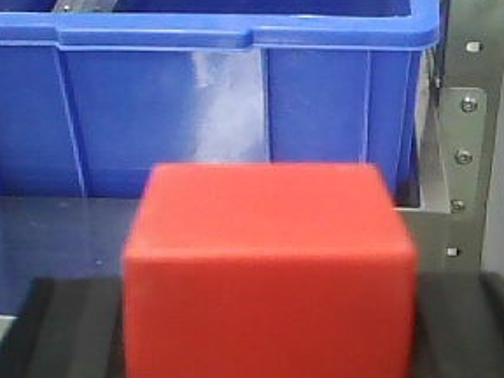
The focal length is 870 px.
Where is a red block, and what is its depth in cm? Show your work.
Pixel: (270, 273)
Endpoints: (125, 334), (412, 334)
Span in the image = 412 − 125 = 287 px
Physical span ≈ 3.2 cm
Distance = focal length × physical span / span in the image = 870 × 3.2 / 287 = 9.7 cm
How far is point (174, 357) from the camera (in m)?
0.097
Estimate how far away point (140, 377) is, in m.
0.097
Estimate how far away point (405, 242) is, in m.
0.097
